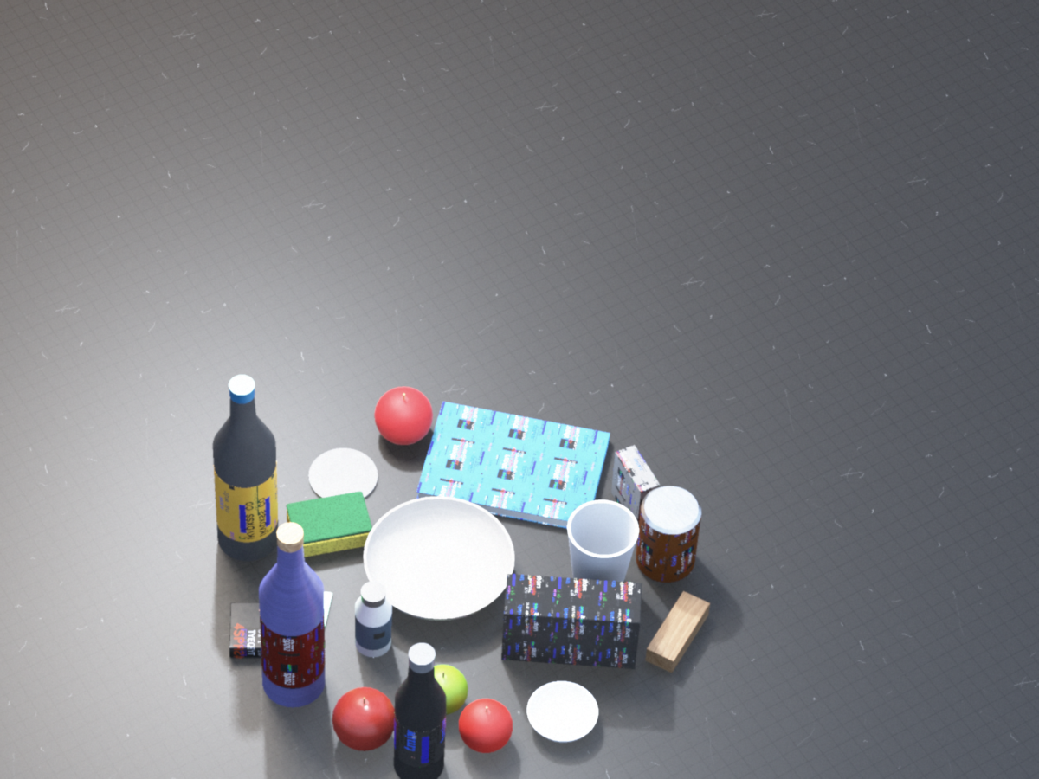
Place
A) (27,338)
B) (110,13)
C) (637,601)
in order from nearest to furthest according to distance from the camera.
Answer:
(637,601) → (27,338) → (110,13)

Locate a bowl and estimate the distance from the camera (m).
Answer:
(439, 557), 4.173 m

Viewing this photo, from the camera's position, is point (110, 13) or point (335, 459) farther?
point (110, 13)

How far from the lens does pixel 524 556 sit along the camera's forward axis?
4184 mm

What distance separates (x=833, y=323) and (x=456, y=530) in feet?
2.01

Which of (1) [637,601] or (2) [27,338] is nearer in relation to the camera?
(1) [637,601]

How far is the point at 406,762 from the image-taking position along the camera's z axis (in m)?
3.94

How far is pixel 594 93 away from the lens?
4689mm

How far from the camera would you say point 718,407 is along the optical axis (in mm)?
4346

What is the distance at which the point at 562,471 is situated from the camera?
4250 mm

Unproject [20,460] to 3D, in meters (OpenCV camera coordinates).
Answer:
(-0.631, 0.090, 4.248)

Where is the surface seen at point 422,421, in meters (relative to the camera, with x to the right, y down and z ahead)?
(-0.123, 0.041, 4.247)

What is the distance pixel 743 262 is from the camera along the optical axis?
4.50 m

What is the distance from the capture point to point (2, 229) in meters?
4.49

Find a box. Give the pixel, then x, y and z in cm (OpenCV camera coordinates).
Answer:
(631, 480), at (13.9, 11.3, 416.5)

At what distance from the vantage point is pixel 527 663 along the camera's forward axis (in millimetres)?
4084

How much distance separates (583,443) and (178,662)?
59.8cm

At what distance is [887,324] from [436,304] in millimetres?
597

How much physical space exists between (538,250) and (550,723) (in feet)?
2.48
